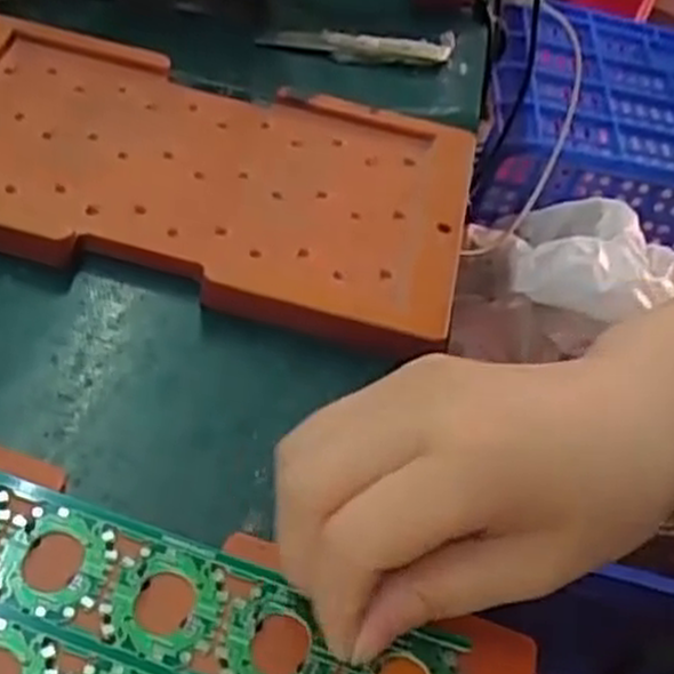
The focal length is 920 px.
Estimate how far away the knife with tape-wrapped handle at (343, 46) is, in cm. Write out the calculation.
Opposite edges: (259, 44), (454, 48)
Physical span ≈ 10.5 cm
Apparent span = √((454 − 259)² + (48 − 44)²) = 195 px
Distance from the camera = focal length × physical span / apparent span = 920 × 10.5 / 195 = 49.5 cm
